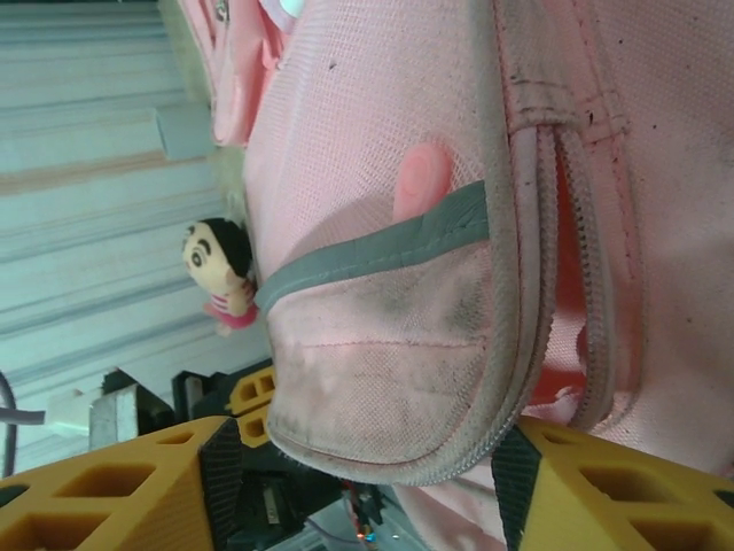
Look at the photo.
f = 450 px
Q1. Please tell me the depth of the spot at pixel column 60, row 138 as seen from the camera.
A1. 29.2 inches

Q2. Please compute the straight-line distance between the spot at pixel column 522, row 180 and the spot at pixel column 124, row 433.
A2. 8.3 inches

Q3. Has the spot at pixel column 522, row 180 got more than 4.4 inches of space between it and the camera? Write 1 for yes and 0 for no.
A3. 0

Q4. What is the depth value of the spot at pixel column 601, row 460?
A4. 2.8 inches

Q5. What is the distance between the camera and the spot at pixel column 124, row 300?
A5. 30.0 inches

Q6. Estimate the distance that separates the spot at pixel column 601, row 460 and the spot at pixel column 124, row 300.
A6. 32.3 inches

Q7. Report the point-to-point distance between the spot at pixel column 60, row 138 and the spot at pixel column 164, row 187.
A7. 6.9 inches

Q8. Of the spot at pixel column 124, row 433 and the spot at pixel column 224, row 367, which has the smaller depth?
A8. The spot at pixel column 124, row 433

